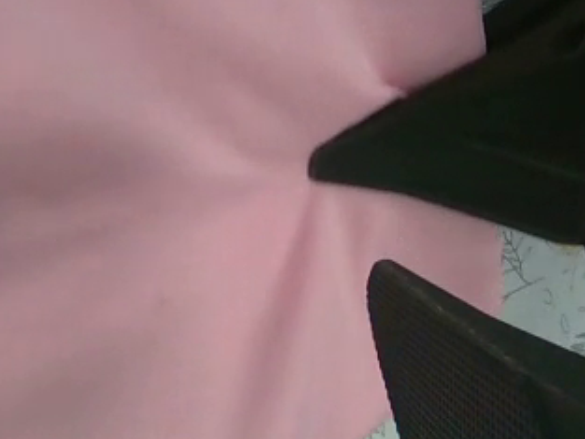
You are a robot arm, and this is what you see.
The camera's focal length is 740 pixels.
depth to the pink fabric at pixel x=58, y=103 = 17.3 centimetres
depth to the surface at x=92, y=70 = 17.6 centimetres
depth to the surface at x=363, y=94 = 21.6 centimetres
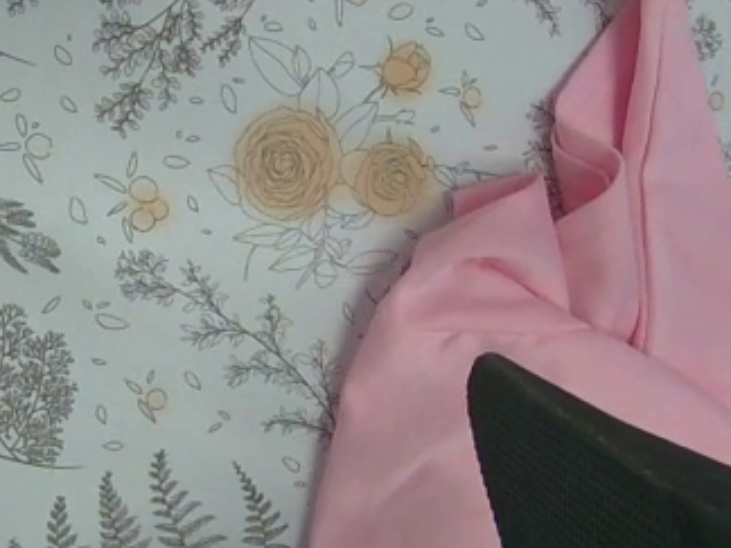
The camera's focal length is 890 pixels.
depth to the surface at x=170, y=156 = 28.6 centimetres
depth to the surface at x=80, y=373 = 28.4 centimetres
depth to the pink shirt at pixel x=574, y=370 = 35.3 centimetres
